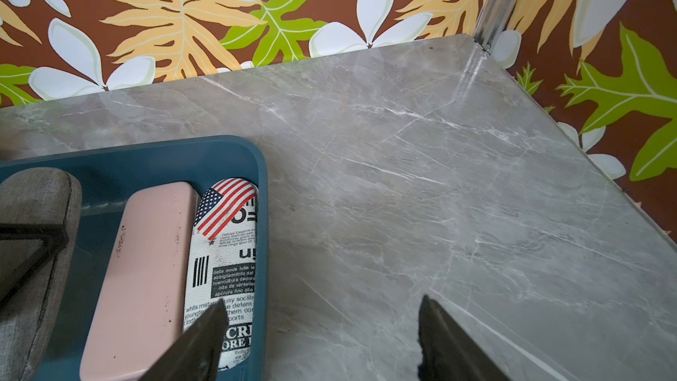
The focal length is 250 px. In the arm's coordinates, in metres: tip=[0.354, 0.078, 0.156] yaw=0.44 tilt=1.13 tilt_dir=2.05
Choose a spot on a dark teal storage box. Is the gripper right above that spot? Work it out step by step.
Dark teal storage box: at (119, 170)
Going straight down, the gripper lands at: (331, 355)
Gap right in the image ≈ -0.221 m
Gap up in the image ≈ 0.148 m
Image right, in the arm's axes = (cos(yaw), sin(yaw)) = (cos(0.44), sin(0.44)) = (0.905, 0.426)
Image up, in the arm's axes = (-sin(yaw), cos(yaw)) = (-0.426, 0.905)
Move = gap right × image right + gap up × image up = -0.221 × (0.905, 0.426) + 0.148 × (-0.426, 0.905) = (-0.263, 0.040) m
Target = tip + move = (0.354, 0.078) + (-0.263, 0.040) = (0.091, 0.118) m
Distance to move = √((-0.263)² + 0.040²) = 0.266 m
Lined up (within 0.02 m)? 0.266 ≥ 0.02, so no
